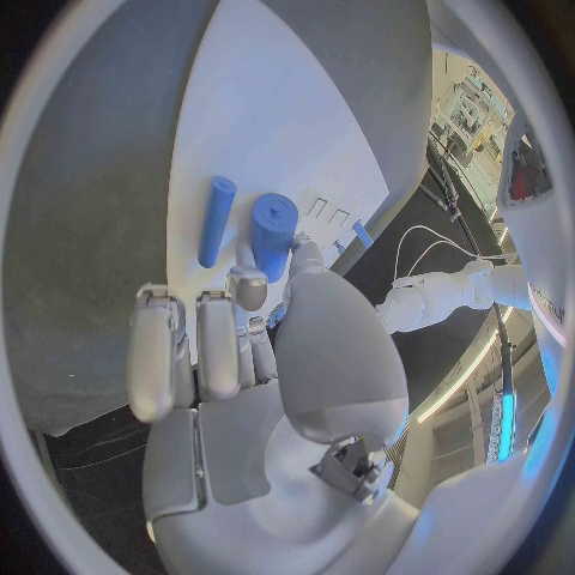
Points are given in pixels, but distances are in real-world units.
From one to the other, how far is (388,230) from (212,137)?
31.34 inches

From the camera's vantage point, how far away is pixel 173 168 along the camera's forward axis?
60 millimetres

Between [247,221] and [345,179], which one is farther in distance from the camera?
[345,179]

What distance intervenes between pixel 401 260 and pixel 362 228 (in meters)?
0.543

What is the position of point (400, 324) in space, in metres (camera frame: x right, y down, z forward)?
(0.286, 0.072, 0.323)

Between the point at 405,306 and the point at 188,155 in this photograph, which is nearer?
the point at 188,155

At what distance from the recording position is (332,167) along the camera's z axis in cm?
13.2

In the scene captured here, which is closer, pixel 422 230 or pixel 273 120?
pixel 273 120

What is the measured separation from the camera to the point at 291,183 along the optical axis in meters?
0.121

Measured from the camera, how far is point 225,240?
0.399 ft

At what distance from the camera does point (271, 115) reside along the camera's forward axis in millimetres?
70

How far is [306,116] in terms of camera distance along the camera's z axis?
81 millimetres

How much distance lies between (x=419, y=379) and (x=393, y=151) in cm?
115.6

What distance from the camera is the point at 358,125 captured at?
0.362ft

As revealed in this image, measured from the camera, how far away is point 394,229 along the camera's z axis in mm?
618

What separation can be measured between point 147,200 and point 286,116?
0.086 metres

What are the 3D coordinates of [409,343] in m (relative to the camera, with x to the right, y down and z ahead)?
(0.799, 0.284, 0.804)

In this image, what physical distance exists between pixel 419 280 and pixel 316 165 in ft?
1.247

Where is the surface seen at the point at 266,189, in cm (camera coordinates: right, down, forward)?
(-1.1, -5.7, 11.0)

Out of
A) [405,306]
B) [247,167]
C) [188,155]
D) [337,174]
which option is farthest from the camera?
[405,306]

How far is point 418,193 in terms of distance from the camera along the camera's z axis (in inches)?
20.58

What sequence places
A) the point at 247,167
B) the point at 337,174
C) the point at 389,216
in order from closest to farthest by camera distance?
the point at 247,167
the point at 337,174
the point at 389,216

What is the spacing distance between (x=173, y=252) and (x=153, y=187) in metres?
0.041
